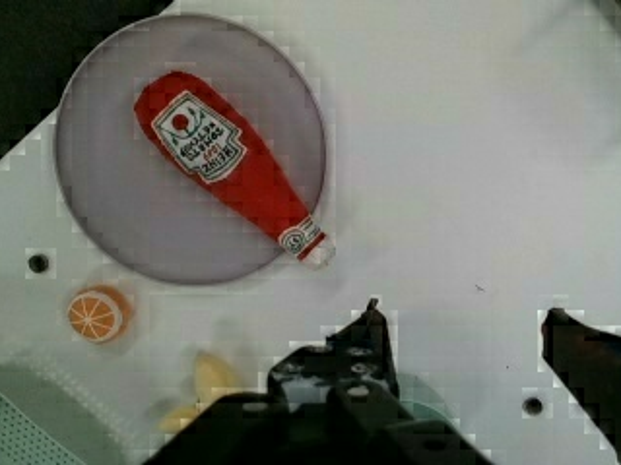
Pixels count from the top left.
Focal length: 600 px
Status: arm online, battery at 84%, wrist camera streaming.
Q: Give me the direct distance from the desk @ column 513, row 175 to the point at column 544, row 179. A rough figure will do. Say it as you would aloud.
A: one inch
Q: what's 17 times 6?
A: 17 times 6 is 102.
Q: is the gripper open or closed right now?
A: It's open
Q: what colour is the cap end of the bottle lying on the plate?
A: The cap end is white.
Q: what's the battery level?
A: 84%
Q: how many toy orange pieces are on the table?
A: There is one orange piece.
